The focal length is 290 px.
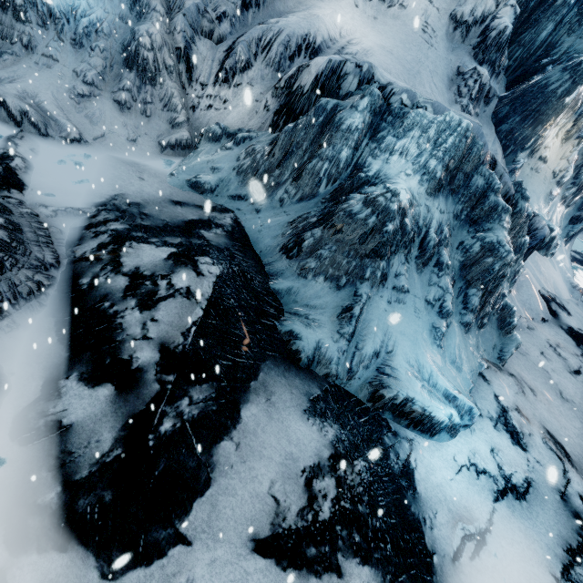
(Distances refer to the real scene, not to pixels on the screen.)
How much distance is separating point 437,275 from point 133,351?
8.17m

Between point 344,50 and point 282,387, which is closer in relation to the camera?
point 282,387

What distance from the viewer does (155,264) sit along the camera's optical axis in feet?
19.7

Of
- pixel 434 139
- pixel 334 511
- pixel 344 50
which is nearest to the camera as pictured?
pixel 334 511

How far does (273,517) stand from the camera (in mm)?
4332

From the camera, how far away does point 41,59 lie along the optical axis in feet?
30.3

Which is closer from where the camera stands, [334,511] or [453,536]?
[334,511]

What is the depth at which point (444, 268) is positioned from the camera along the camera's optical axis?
345 inches

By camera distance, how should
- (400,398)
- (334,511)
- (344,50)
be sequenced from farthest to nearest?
(344,50)
(400,398)
(334,511)

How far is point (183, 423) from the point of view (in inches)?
179

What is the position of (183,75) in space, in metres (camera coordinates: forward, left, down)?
(10.72, 3.97, -7.96)

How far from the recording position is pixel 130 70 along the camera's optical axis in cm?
980

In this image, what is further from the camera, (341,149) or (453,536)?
(341,149)

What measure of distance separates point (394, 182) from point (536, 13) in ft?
60.6

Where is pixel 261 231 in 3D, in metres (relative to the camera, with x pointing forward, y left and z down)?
(8.92, 0.91, -1.83)

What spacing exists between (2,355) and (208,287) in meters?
3.47

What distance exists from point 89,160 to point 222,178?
3.98 metres

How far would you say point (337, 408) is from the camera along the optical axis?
20.0ft

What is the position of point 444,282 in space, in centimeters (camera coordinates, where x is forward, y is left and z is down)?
(879, -463, -26)

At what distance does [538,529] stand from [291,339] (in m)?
7.05

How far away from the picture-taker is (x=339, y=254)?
7742mm

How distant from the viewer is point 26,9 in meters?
8.82

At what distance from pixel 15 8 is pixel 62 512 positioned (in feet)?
44.4
